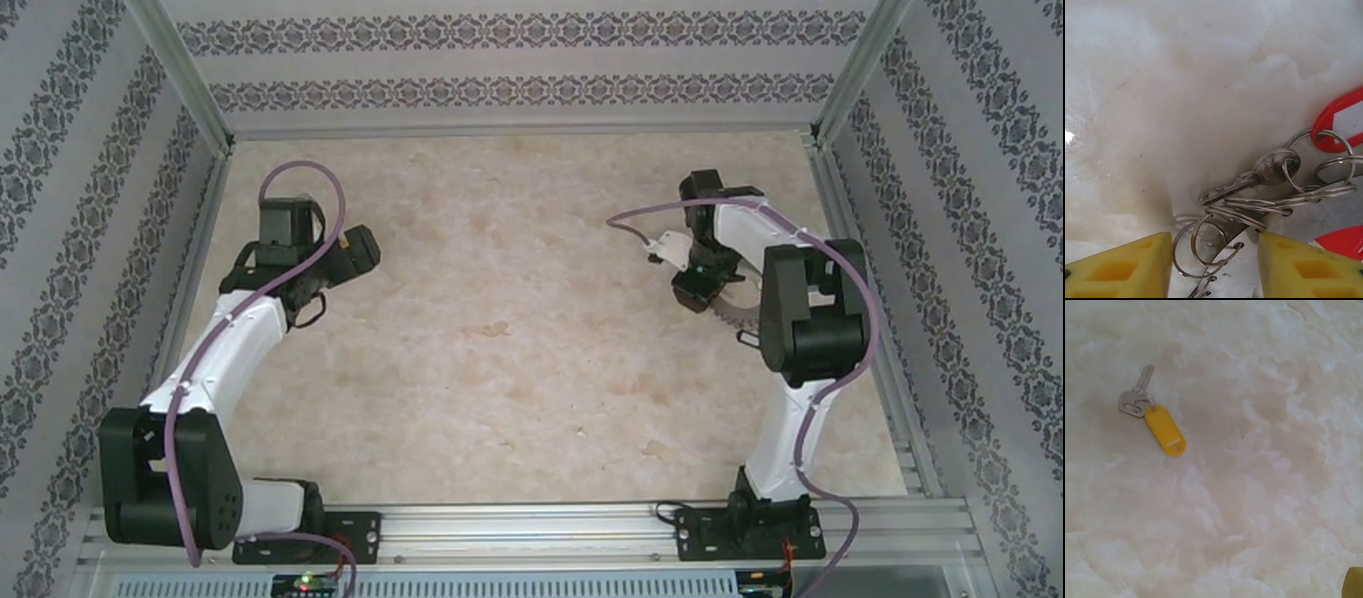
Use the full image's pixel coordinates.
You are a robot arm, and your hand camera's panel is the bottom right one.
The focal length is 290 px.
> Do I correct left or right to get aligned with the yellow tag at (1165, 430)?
left
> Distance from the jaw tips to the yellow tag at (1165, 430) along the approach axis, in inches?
6.5
